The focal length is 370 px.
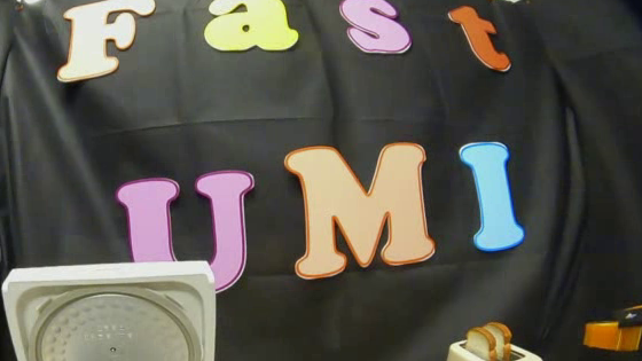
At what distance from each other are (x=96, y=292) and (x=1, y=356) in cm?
55.8

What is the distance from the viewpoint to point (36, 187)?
655 mm

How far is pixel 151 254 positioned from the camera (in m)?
0.74

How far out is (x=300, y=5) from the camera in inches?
38.01

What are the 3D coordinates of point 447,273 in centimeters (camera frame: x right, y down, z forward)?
(33.5, 23.4, 86.1)

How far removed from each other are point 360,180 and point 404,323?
1.286 ft

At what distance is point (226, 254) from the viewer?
0.77m

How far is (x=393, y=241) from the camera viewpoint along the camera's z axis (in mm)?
850

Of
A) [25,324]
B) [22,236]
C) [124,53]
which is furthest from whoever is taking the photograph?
[124,53]

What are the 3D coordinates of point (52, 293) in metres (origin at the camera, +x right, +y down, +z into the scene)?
(-0.266, 0.132, 0.280)

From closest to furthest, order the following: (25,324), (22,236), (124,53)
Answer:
1. (25,324)
2. (22,236)
3. (124,53)

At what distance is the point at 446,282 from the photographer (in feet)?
2.81

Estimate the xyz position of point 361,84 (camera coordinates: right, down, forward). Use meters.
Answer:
(0.123, -0.276, 0.929)

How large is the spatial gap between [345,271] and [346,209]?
155mm

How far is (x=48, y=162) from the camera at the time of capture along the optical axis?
703mm

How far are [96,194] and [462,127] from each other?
3.197ft

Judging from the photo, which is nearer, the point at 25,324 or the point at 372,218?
the point at 25,324

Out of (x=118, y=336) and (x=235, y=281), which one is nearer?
(x=118, y=336)

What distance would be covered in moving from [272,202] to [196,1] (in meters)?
0.69

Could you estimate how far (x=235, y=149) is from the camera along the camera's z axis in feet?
2.71

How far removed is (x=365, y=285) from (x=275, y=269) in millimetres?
215

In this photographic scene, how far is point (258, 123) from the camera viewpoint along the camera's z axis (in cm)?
84.9

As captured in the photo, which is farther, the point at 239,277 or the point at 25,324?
the point at 239,277
